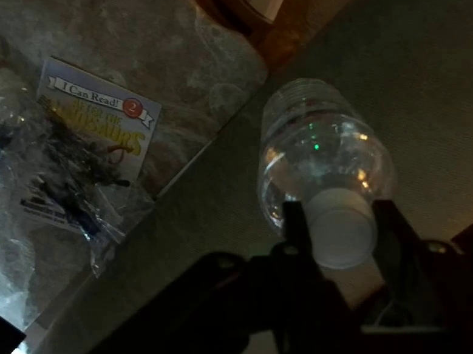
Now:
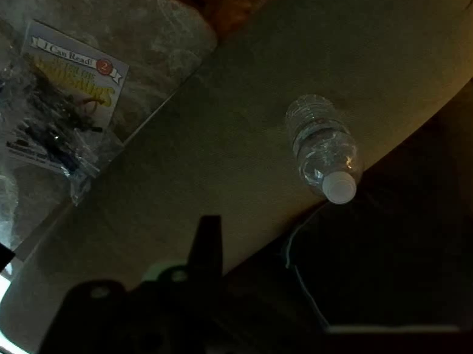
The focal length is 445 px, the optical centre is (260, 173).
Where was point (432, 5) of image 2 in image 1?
out of view
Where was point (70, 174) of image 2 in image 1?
[90, 238]
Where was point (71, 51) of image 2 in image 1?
[94, 91]
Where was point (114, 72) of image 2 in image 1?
[144, 114]
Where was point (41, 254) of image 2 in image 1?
[56, 337]
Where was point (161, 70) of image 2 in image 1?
[199, 109]
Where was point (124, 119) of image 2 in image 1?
[156, 169]
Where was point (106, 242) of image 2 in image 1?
hidden
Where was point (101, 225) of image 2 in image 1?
[126, 306]
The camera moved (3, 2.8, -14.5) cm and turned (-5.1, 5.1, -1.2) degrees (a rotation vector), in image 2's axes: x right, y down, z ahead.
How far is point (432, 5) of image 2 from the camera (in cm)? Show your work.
In image 1: out of view, so can't triangulate
Estimated depth: about 51.4 cm
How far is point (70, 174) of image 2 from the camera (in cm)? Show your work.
In image 1: (90, 238)
Lens distortion: small
With the camera's turn undone = (90, 238) rotated by (5.1, -5.1, 1.2) degrees = (44, 196)
Disparity in x = 44 - 70 = -26 px
Pixels from centre = 44 - 260 = -216 px
Depth = (focal length * move right - pixels from centre * move ahead) / disparity = (445 * 3 - (-216) * (-14.5)) / (-26) = (1335 - 3132) / (-26) = -1797 / (-26) = 69.1 cm
